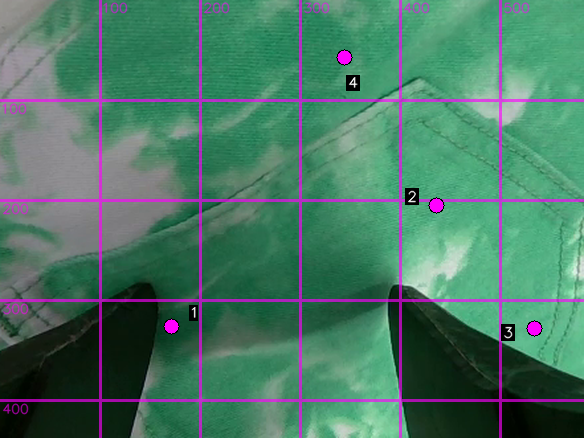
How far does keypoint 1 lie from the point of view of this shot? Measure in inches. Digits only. 5.8
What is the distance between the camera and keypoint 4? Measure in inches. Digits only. 4.8
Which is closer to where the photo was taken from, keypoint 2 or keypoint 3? keypoint 2
